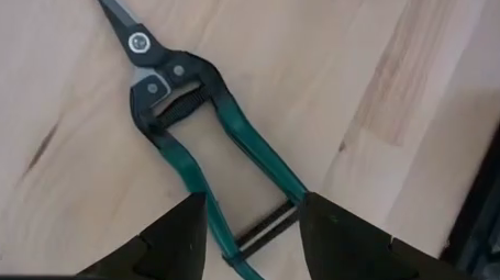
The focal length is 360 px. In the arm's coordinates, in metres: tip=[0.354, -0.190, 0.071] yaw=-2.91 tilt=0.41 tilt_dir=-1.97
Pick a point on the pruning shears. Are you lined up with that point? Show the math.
Pruning shears: at (184, 161)
Where the gripper would land: (202, 178)
Gap right in the image ≈ -0.010 m
Gap up in the image ≈ 0.010 m
Image right, in the arm's axes = (cos(yaw), sin(yaw)) = (cos(-2.91), sin(-2.91)) = (-0.973, -0.230)
Image up, in the arm's axes = (-sin(yaw), cos(yaw)) = (0.230, -0.973)
Move = gap right * image right + gap up * image up = -0.010 * (-0.973, -0.230) + 0.010 * (0.230, -0.973) = (0.012, -0.007) m
New position = tip + move = (0.354, -0.190) + (0.012, -0.007) = (0.366, -0.197) m
Distance to move = sqrt(0.012^2 + (-0.007)^2) = 0.014 m
Lined up (within 0.02 m)? 0.014 < 0.02, so yes
